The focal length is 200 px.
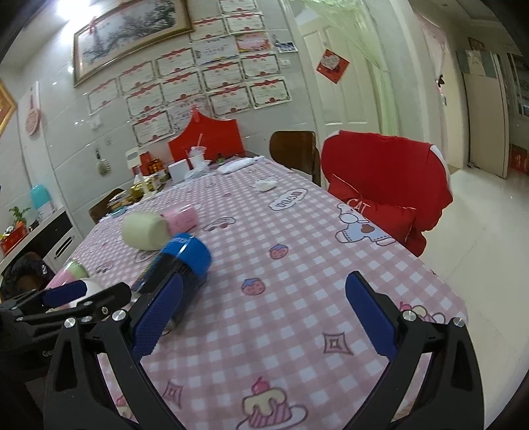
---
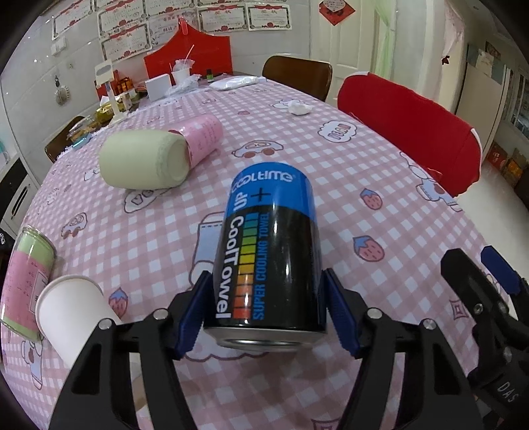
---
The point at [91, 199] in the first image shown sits 1126 mm from the camera.
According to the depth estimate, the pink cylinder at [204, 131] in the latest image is 225 mm from the camera.
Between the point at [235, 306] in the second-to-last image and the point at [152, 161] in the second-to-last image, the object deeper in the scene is the point at [152, 161] in the second-to-last image.
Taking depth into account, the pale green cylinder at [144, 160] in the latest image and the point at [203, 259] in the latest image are 121 mm apart.
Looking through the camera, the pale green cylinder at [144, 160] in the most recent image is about 178 mm away.
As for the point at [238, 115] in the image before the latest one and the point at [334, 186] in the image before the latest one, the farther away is the point at [238, 115] in the image before the latest one.
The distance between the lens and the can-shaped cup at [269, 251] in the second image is 94 mm.
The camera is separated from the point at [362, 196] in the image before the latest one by 542 mm.
